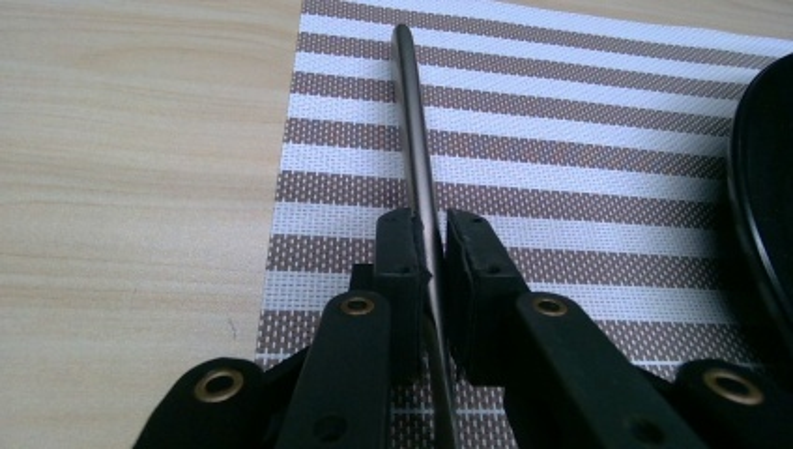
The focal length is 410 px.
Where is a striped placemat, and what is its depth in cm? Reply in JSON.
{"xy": [578, 103], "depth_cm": 16.4}
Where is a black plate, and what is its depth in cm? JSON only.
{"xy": [762, 144], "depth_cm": 13.1}
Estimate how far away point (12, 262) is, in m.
0.106
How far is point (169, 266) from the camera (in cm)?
11.1
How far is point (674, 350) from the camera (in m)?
0.118
